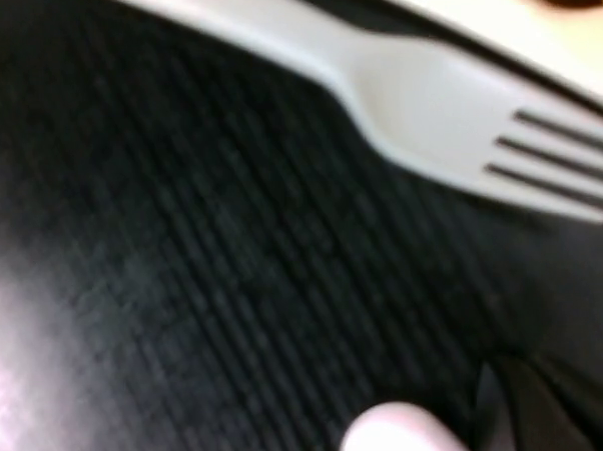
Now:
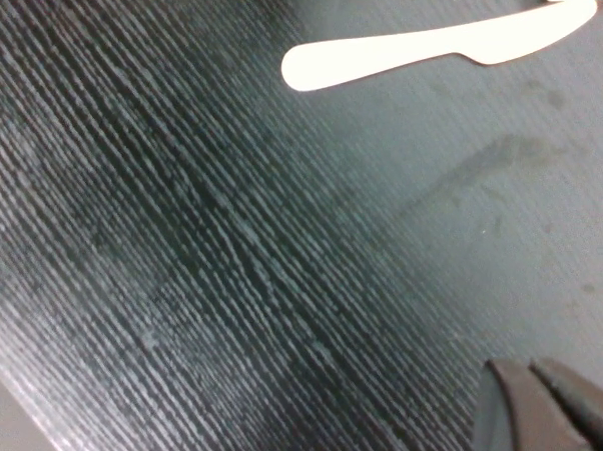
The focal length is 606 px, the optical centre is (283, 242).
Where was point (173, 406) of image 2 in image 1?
out of view
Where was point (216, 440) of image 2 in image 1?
out of view
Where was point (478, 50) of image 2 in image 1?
out of view
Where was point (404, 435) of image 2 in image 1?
on the gripper
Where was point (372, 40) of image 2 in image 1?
out of view
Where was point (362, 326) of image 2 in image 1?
out of view
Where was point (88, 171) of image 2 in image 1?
out of view
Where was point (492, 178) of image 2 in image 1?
out of view
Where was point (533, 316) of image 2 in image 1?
out of view
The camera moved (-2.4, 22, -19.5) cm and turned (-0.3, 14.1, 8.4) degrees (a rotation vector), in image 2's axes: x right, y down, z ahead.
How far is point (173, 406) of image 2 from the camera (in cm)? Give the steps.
In image 1: out of view, so can't triangulate
Estimated depth ≈ 30.9 cm
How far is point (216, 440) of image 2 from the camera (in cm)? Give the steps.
In image 1: out of view, so can't triangulate
Estimated depth ≈ 31.1 cm
